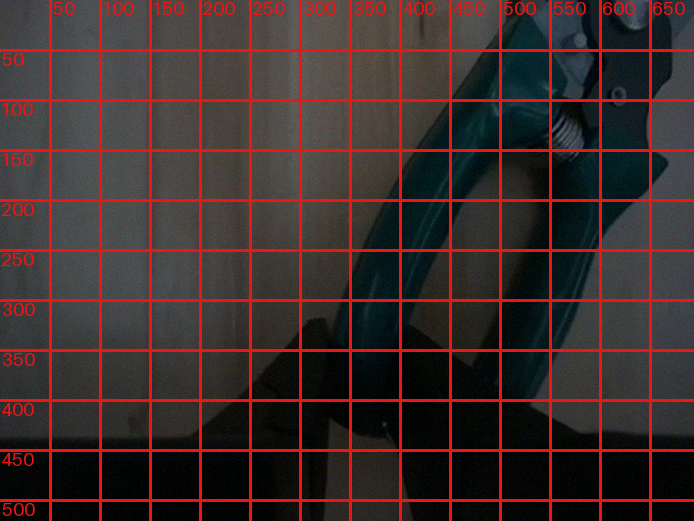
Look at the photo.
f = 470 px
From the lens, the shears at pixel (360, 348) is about 8.9 cm away.
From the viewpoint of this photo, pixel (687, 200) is 12.8 cm away.
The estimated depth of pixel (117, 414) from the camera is 10.9 cm.
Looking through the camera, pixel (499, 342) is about 10.7 cm away.
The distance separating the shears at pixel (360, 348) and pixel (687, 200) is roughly 10.1 cm.
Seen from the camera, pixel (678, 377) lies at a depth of 12.7 cm.
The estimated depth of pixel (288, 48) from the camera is 12.1 cm.
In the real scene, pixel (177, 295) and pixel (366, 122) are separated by 6.6 cm, point to point.
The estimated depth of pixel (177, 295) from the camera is 11.3 cm.
